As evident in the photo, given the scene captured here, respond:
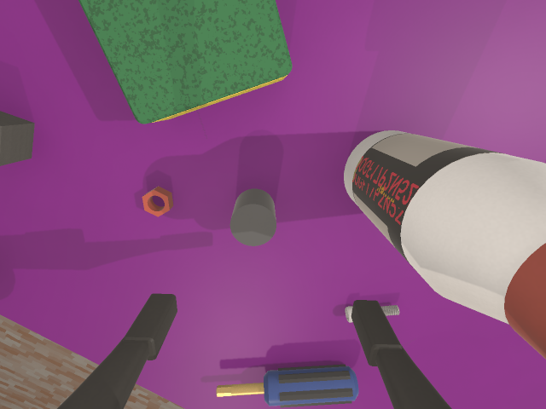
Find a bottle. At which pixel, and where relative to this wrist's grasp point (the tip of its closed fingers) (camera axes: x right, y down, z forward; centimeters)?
[461,221], offset (4.8, -3.0, -2.6)

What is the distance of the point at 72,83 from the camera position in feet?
0.41

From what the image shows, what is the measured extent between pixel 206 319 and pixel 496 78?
0.676 ft

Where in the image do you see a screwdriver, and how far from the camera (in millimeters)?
(301,386), 176 millimeters

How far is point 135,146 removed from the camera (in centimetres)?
13.6

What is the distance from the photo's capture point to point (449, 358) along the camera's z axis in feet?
0.64

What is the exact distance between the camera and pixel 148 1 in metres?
0.09

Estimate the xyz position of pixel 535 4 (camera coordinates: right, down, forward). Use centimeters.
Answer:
(11.5, -8.8, 12.0)

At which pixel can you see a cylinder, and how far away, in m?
(253, 217), 0.126 m

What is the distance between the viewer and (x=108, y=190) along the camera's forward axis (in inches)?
5.65

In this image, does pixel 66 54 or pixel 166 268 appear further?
pixel 166 268

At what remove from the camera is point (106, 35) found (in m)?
0.09

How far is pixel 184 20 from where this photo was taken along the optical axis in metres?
0.09

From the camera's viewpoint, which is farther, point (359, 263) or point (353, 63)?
point (359, 263)

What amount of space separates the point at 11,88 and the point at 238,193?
11.4 centimetres

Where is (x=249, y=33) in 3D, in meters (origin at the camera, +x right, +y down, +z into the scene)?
(-0.008, -0.059, 0.094)

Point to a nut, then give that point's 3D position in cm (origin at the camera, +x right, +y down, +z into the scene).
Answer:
[153,205], at (-6.3, 0.1, 14.4)

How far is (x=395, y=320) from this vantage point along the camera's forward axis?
181mm

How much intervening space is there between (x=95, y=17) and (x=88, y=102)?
49 millimetres

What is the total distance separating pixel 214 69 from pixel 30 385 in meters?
1.61

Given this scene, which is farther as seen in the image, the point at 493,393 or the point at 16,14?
the point at 493,393
